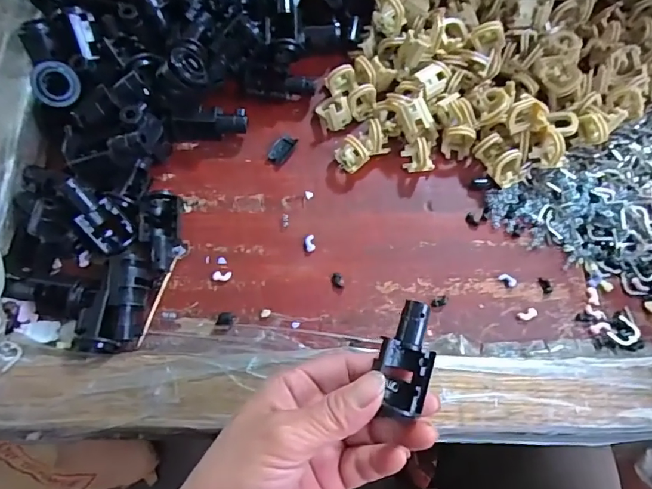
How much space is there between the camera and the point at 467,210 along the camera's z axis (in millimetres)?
329

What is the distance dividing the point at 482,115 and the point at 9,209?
325 millimetres

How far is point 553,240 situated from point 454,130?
10.2 cm

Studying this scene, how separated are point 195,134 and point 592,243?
28.8 cm

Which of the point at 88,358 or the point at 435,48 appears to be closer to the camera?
the point at 88,358

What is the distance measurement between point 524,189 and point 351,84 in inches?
5.96

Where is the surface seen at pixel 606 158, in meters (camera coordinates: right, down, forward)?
(0.201, -0.062, 0.329)

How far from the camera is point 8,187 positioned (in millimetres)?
310

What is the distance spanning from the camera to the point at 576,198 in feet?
1.037

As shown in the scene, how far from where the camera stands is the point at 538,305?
30.8 centimetres

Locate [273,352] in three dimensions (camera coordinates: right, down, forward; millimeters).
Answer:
(-32, 67, 291)

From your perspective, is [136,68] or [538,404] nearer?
[538,404]

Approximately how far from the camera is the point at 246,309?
307 millimetres

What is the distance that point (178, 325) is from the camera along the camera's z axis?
1.000ft

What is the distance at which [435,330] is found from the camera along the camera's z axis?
11.94 inches

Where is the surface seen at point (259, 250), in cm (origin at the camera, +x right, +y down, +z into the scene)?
(-4.6, 0.4, 32.3)

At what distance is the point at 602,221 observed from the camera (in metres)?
0.312

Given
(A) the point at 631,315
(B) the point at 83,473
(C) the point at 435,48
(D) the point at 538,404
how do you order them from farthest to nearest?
1. (B) the point at 83,473
2. (C) the point at 435,48
3. (A) the point at 631,315
4. (D) the point at 538,404

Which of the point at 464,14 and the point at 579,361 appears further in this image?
the point at 464,14

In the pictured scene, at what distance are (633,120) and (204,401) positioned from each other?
347 mm

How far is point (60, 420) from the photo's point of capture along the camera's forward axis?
0.275 metres

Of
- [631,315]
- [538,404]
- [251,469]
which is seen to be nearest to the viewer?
[251,469]

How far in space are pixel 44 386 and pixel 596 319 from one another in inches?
13.56
